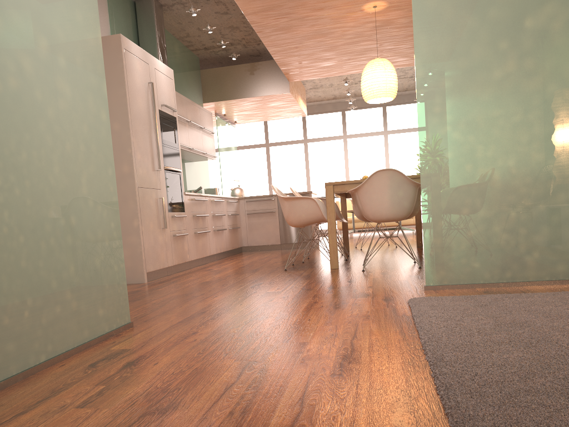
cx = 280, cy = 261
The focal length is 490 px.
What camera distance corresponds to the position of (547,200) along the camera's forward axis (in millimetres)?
2894

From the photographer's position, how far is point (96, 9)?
8.06 feet

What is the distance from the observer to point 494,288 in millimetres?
2949

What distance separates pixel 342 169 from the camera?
12638 millimetres

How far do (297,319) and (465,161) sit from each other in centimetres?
145

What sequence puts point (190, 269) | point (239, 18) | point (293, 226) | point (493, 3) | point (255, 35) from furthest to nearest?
point (255, 35) → point (239, 18) → point (190, 269) → point (293, 226) → point (493, 3)

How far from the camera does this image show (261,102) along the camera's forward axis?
29.1 feet

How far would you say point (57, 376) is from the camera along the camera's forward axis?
1811 millimetres

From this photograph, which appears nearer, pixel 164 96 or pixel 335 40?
pixel 164 96

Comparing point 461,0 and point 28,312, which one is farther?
point 461,0

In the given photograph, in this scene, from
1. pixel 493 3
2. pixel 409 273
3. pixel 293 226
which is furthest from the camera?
pixel 293 226

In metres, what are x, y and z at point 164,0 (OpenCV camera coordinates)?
(-1.49, -3.34, 6.29)

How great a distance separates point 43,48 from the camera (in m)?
2.03

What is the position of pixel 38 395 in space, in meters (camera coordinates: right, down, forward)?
(-0.79, 0.44, 1.61)

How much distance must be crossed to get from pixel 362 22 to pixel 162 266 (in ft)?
12.4

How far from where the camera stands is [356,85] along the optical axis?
36.8ft

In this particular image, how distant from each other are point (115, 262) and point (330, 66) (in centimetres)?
619

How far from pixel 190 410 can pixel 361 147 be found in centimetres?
1183

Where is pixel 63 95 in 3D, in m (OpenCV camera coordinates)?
(-0.95, -0.72, 2.15)

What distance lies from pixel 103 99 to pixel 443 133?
6.38 feet

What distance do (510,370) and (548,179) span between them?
186 centimetres

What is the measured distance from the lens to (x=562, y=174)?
287cm
